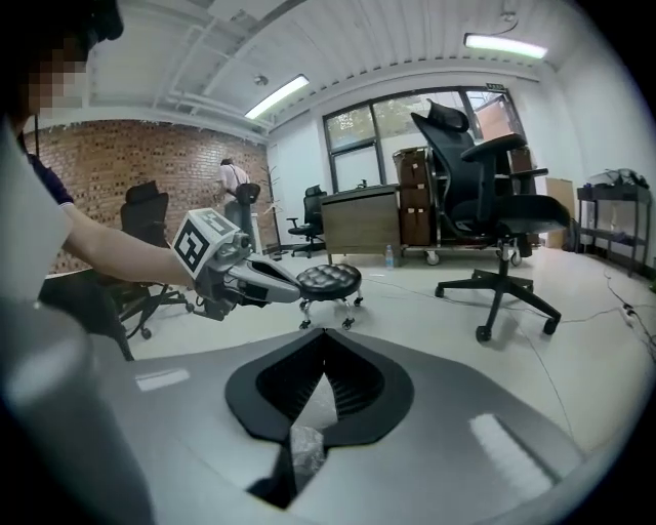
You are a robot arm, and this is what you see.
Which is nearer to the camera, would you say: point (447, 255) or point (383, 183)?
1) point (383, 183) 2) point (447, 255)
2

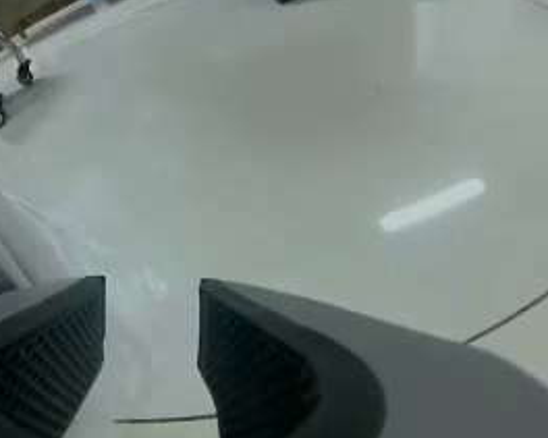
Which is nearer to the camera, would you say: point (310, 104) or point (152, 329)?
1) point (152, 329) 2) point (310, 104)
1

